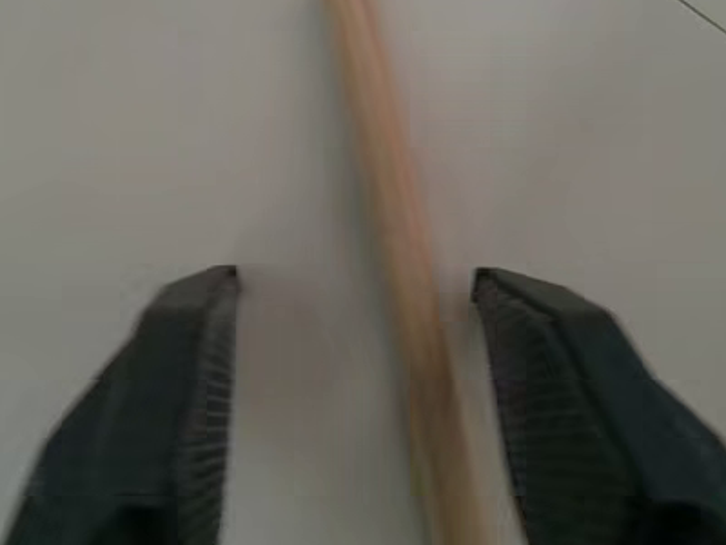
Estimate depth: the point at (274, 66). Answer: 10.9 cm
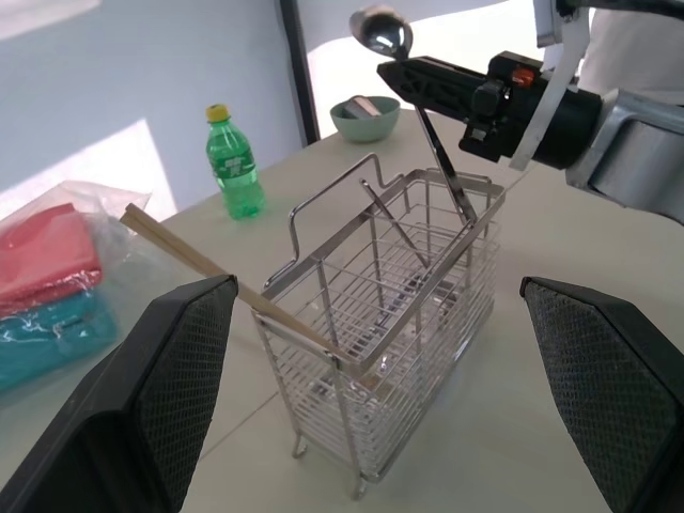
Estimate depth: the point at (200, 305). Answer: 7.9 cm
